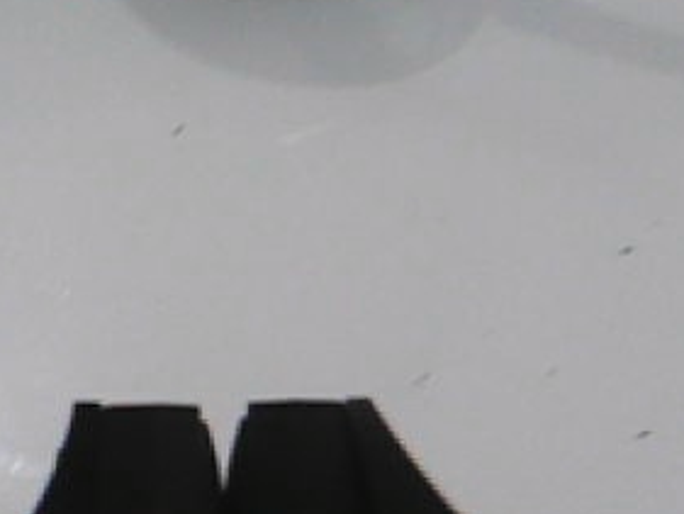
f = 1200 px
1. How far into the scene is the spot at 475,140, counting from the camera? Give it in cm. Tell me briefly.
Around 48.4 centimetres.
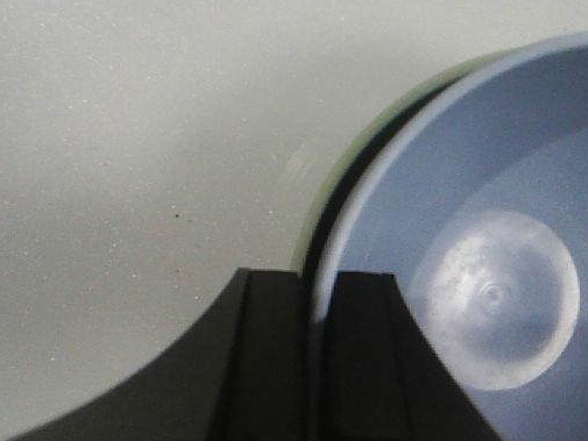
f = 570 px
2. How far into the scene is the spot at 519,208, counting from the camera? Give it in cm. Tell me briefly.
Around 16.4 centimetres.
